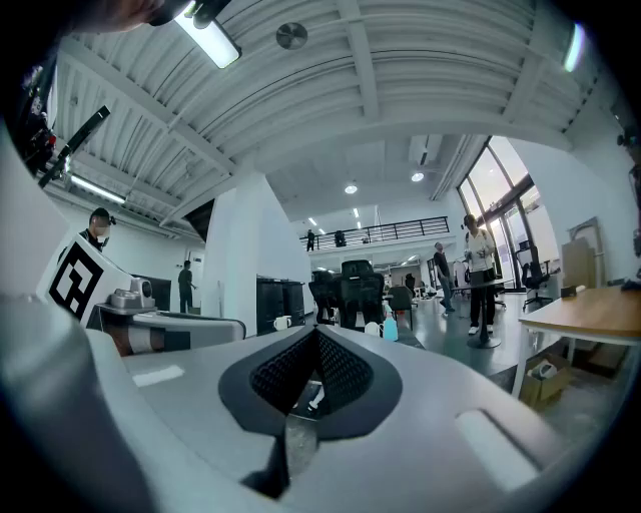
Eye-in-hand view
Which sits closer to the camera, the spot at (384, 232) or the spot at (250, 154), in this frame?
the spot at (250, 154)

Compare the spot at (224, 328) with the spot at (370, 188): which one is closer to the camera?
the spot at (224, 328)

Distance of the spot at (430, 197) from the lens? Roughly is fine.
588cm

